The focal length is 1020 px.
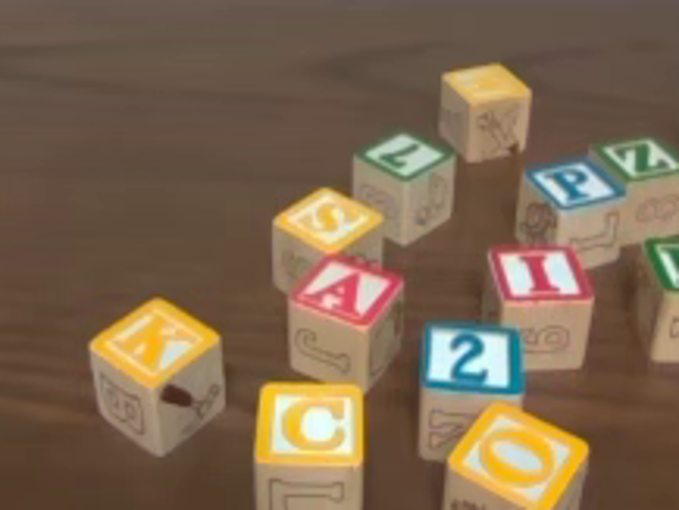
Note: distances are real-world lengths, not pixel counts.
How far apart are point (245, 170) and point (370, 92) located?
0.306 feet

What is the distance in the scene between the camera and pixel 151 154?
18.02 inches

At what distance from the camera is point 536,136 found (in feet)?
1.54

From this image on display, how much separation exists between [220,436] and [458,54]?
287 mm

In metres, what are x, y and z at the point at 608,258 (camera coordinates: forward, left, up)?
(0.391, -0.101, 0.000)

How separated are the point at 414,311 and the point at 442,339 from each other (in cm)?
5.8

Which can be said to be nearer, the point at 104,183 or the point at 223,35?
the point at 104,183

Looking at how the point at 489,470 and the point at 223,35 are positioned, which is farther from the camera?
the point at 223,35

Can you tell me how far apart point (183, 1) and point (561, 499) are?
0.42 meters

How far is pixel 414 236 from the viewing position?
40.5cm

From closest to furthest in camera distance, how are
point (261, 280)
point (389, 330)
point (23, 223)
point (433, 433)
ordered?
point (433, 433), point (389, 330), point (261, 280), point (23, 223)

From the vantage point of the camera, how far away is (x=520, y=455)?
0.28 meters

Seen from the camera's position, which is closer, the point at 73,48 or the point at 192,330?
the point at 192,330

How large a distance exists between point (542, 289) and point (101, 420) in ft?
0.48

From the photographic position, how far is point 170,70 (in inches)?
20.66

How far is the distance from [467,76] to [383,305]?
160 millimetres

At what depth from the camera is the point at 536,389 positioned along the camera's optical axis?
1.121 feet

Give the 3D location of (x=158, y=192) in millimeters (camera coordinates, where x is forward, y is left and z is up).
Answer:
(431, 78, 27)

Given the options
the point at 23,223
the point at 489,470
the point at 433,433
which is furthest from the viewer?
the point at 23,223

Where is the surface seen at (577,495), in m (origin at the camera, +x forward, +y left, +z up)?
(0.283, -0.063, -0.064)

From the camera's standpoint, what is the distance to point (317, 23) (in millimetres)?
571

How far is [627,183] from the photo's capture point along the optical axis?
385 mm

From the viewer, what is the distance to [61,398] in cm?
33.4
